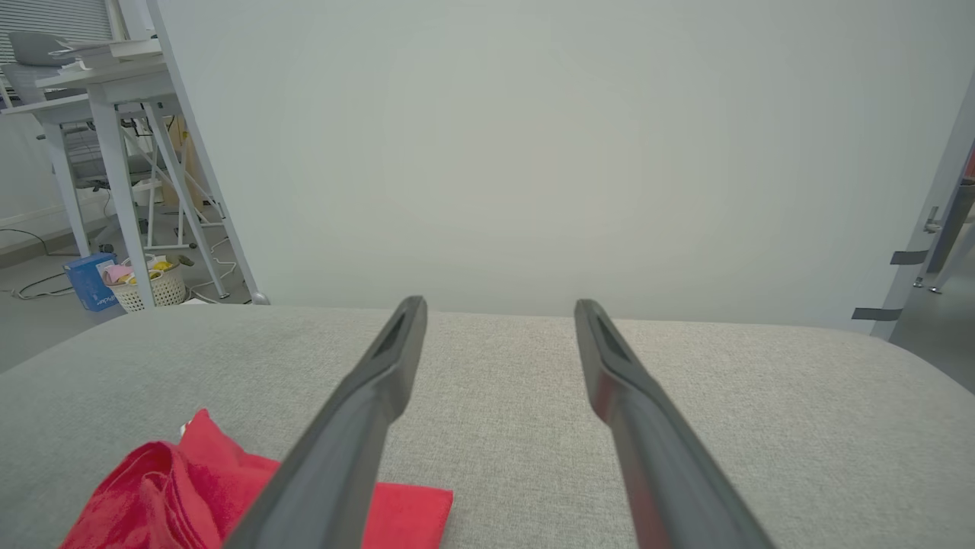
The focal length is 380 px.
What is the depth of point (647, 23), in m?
0.462
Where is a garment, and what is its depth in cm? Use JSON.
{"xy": [171, 502], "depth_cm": 19.6}
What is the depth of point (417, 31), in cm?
53.3
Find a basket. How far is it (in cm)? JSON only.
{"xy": [167, 284], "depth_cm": 136.7}
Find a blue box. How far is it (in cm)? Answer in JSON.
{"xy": [86, 269], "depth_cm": 146.4}
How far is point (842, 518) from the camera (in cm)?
21.1
